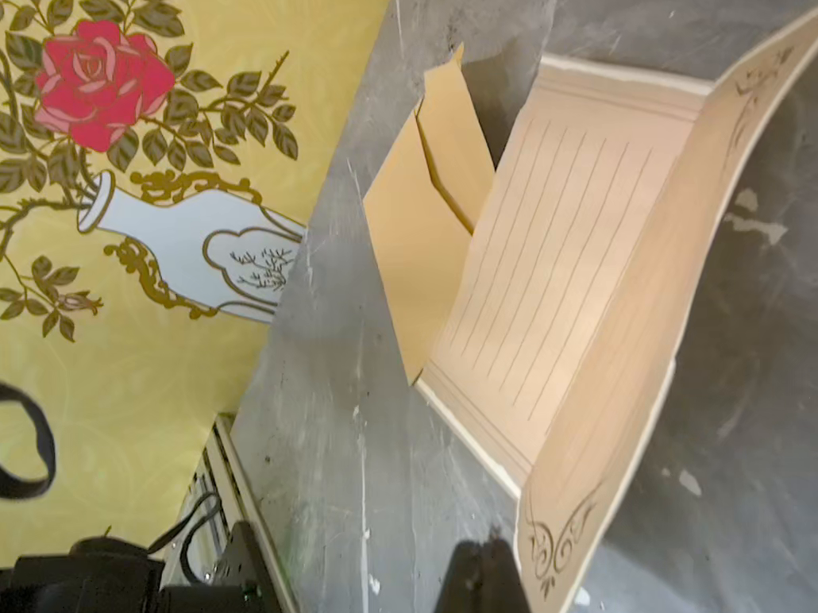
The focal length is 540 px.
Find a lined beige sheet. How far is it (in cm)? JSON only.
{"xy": [605, 121], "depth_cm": 26.1}
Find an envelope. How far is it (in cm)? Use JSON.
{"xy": [430, 187], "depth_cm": 38.2}
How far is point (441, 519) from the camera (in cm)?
27.0
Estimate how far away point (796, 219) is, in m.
0.179
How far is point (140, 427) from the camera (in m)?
0.605
